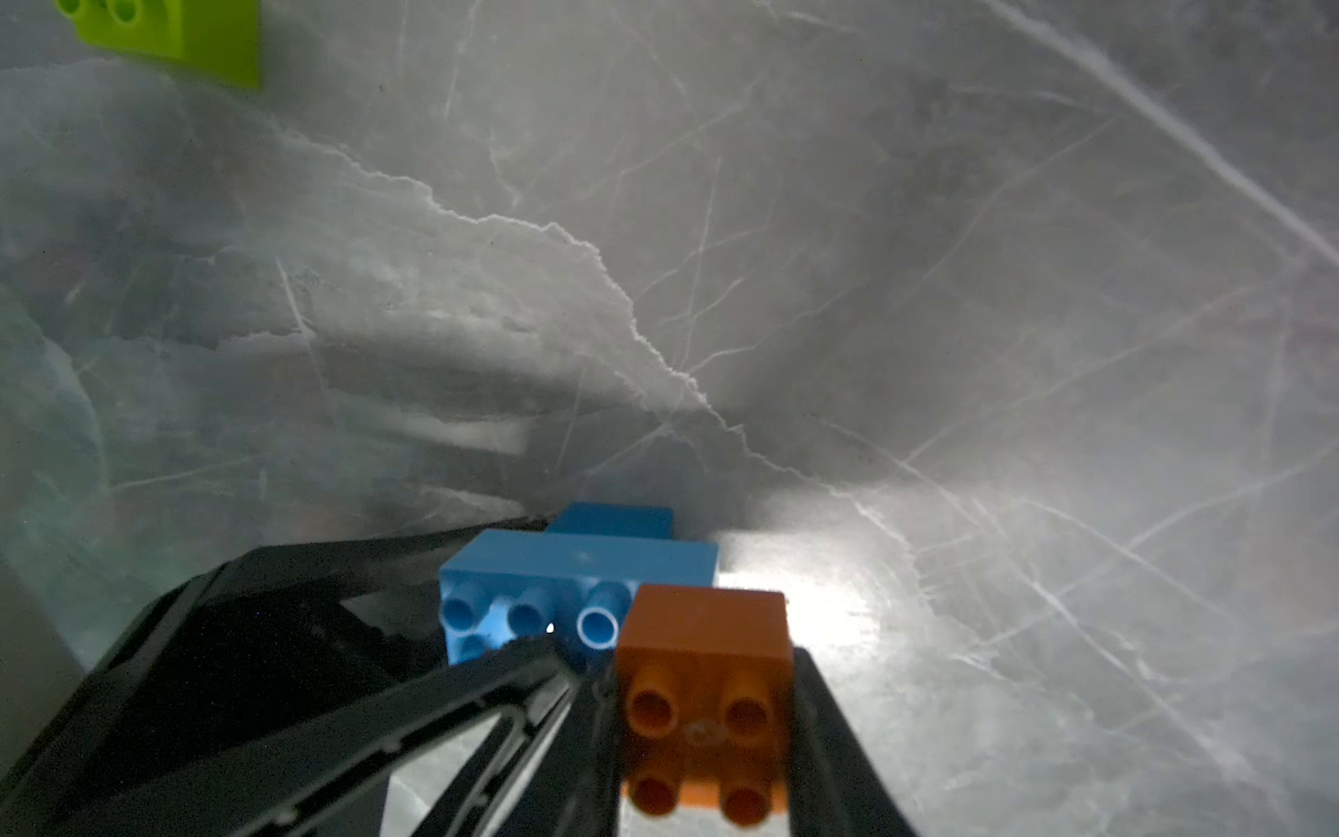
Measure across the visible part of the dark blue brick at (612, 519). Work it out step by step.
Physical size ≈ 3.4 cm
Endpoints: (556, 517), (672, 523)
Apparent size = √((672 − 556)² + (523 − 517)²) = 116 px
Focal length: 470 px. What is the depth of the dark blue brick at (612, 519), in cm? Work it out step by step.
Distance from the camera = focal length × physical size ÷ apparent size = 470 × 3.4 ÷ 116 = 13.8 cm
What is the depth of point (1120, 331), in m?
0.111
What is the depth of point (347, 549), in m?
0.131
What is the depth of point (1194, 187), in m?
0.103
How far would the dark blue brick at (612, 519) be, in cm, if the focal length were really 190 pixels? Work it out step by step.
Distance from the camera = focal length × physical size ÷ apparent size = 190 × 3.4 ÷ 116 = 5.6 cm
